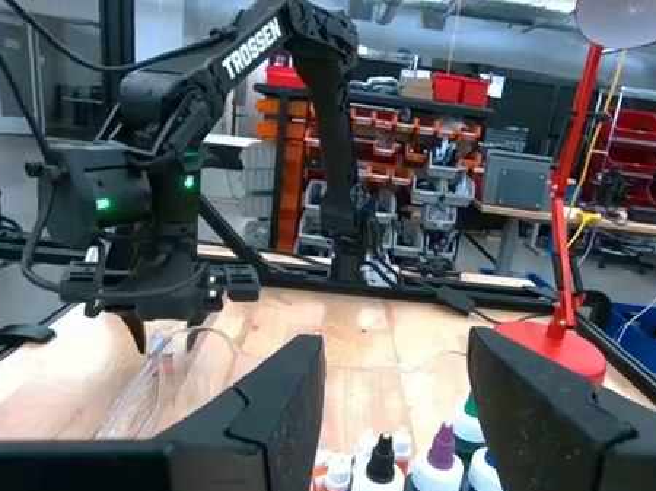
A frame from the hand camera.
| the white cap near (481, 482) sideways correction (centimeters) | 6.3 right |
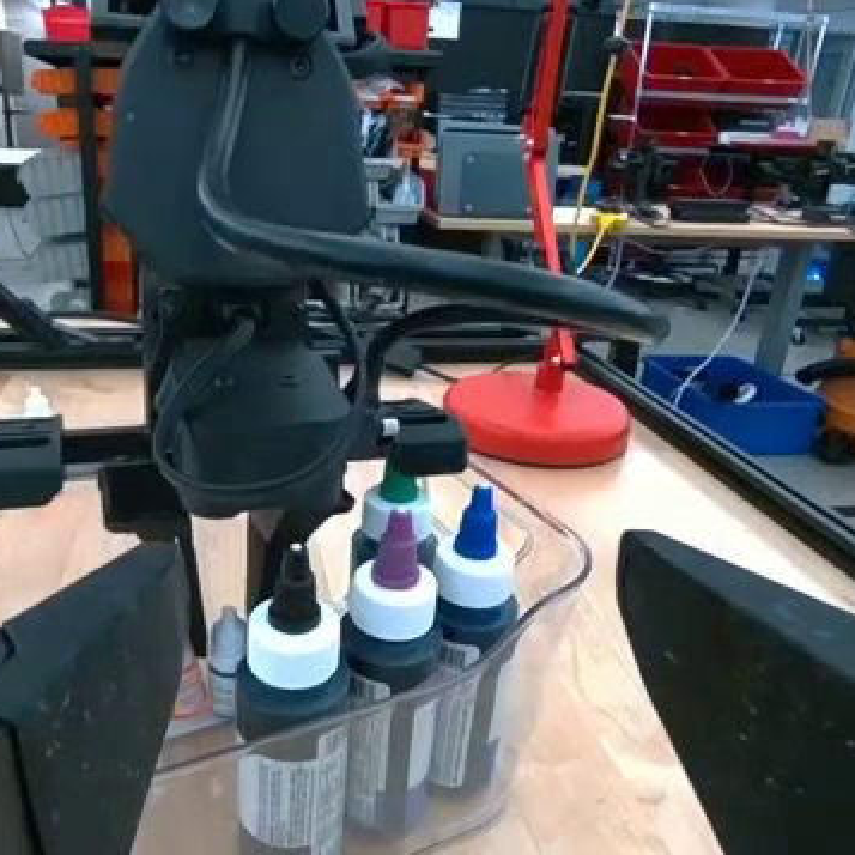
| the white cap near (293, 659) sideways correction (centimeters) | 2.2 left |
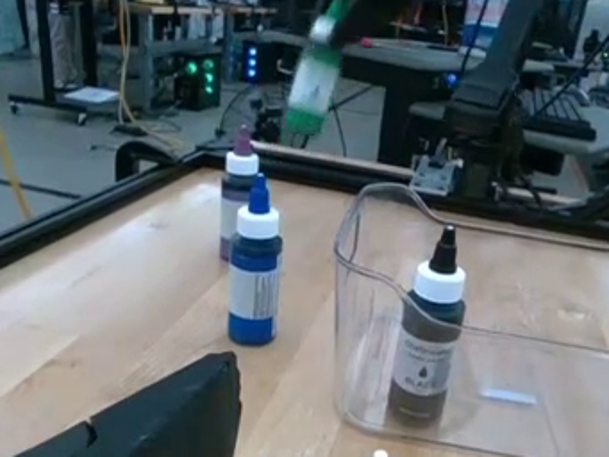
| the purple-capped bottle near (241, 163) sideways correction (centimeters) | 12.3 left |
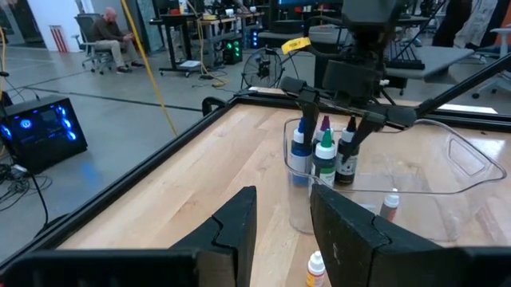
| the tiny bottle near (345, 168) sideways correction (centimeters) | 12.9 right |
